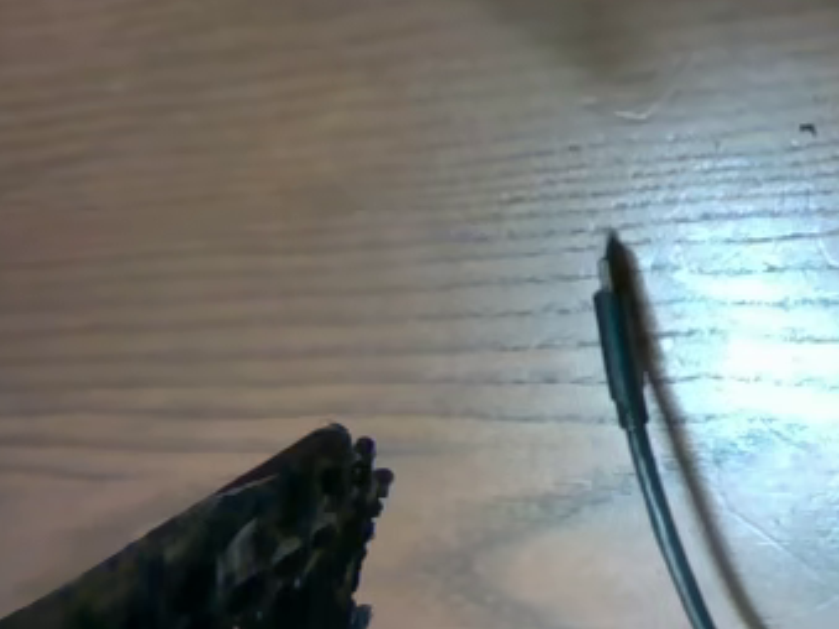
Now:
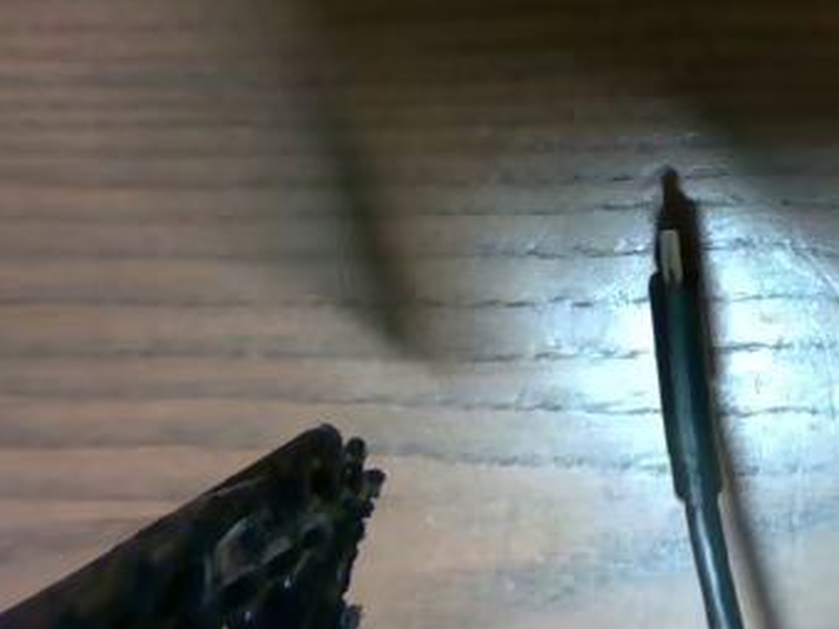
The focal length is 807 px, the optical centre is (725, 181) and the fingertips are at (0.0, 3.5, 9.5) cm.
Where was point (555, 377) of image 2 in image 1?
[552, 360]
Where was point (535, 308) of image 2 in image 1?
[534, 315]
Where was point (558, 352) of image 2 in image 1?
[551, 344]
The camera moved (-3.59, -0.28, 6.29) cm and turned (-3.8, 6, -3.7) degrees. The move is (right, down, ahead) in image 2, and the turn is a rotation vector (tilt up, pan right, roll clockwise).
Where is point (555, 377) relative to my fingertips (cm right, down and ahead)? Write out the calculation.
In image 1: (552, 360)
Lens distortion: small
Corrected for the turn = (552, 360) rotated by (3.8, -6, 3.7) degrees = (454, 295)
Parallax in x = 454 − 555 = -101 px
Pixels from centre = 454 − 725 = -271 px
Depth = (focal length × move right − pixels from centre × move ahead) / parallax = (807 × (-3.59) − (-271) × 6.29) / (-101) = (-2897.13 − (-1704.59)) / (-101) = -1192.54 / (-101) = 11.8 cm
Right of the camera = (x − centre x) × depth / focal length = (555 − 725) × 11.8 / 807 = -2.5 cm
Down from the camera = (y − centre y) × depth / focal length = (377 − 181) × 11.8 / 807 = 2.9 cm
From the fingertips = (right, down, depth) − fingertips = (-2.5, 2.9, 11.8) − (0.0, 3.5, 9.5) = (-2.5, -0.6, 2.3) cm
Between the fingers? no
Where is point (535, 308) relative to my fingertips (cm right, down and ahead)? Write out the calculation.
In image 1: (534, 315)
Lens distortion: small
Corrected for the turn = (534, 315) rotated by (3.8, -6, 3.7) degrees = (437, 248)
Parallax in x = 437 − 535 = -98 px
Pixels from centre = 437 − 725 = -288 px
Depth = (focal length × move right − pixels from centre × move ahead) / parallax = (807 × (-3.59) − (-288) × 6.29) / (-98) = (-2897.13 − (-1811.52)) / (-98) = -1085.61 / (-98) = 11.1 cm
Right of the camera = (x − centre x) × depth / focal length = (535 − 725) × 11.1 / 807 = -2.6 cm
Down from the camera = (y − centre y) × depth / focal length = (308 − 181) × 11.1 / 807 = 1.7 cm
From the fingertips = (right, down, depth) − fingertips = (-2.6, 1.7, 11.1) − (0.0, 3.5, 9.5) = (-2.6, -1.8, 1.6) cm
Between the fingers? no
